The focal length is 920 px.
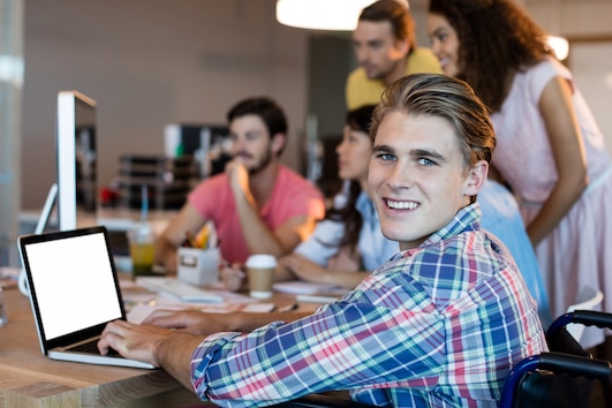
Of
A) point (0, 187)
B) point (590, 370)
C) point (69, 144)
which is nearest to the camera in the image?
point (590, 370)

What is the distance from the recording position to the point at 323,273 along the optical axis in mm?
2694

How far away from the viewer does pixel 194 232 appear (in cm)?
357

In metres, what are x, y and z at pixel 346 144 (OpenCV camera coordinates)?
(0.13, -0.19, 2.94)

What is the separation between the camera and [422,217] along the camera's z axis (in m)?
1.46

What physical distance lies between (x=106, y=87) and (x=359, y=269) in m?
5.10

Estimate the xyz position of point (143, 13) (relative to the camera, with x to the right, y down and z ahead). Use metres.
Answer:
(-1.37, -1.61, 7.80)

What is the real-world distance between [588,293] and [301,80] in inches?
299

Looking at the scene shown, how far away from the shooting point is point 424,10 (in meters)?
9.65

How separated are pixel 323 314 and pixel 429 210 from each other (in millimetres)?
253

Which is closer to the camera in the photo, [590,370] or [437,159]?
[590,370]

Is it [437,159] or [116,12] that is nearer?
[437,159]

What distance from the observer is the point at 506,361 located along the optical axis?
1.35 meters

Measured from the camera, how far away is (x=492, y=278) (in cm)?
135

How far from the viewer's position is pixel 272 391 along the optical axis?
4.46ft

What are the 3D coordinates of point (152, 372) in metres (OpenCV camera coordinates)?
(-0.27, 0.29, 1.59)

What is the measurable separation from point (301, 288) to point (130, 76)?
5421 mm

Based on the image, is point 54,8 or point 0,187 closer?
point 0,187

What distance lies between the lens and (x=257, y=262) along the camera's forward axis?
8.25 feet

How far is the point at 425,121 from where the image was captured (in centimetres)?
145

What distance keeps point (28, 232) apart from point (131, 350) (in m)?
3.66

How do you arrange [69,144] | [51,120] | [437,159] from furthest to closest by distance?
[51,120], [69,144], [437,159]

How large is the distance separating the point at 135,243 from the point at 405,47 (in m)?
1.26
